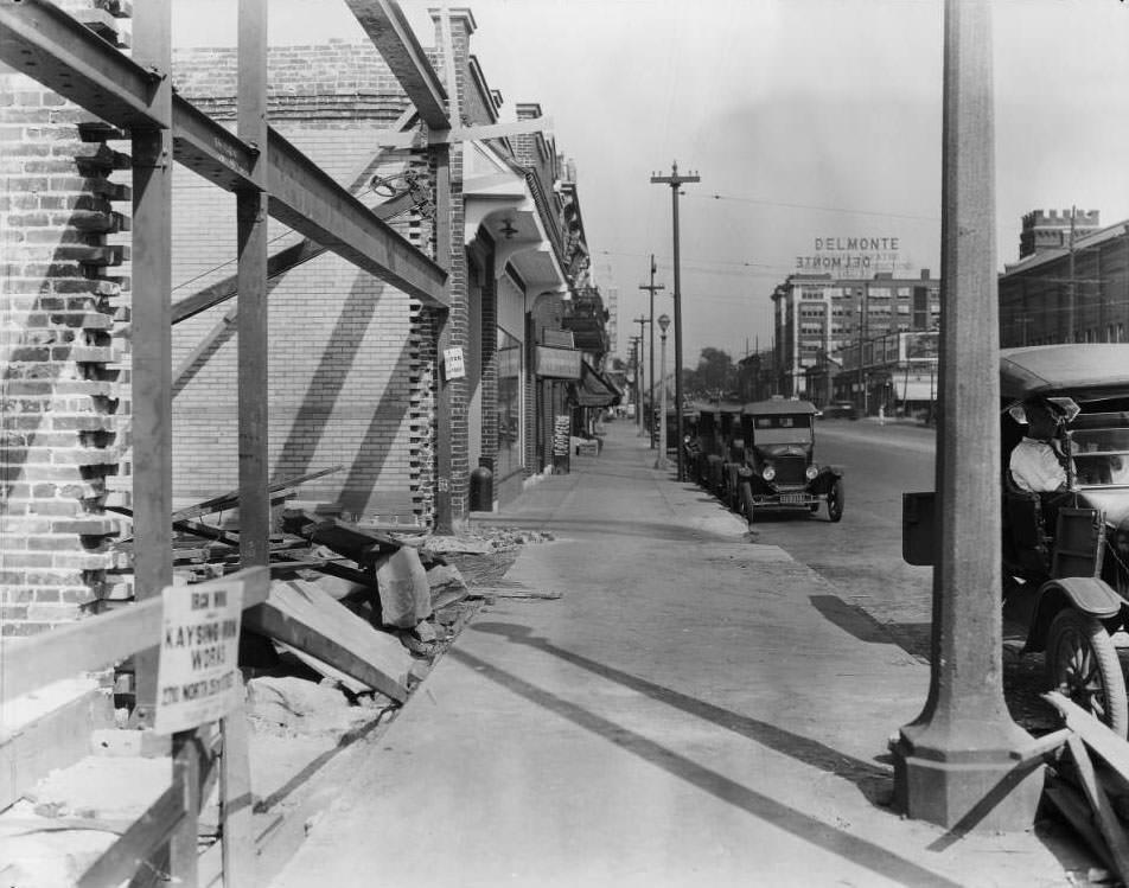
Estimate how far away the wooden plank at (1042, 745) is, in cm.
436.7
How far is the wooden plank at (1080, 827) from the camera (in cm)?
431.2
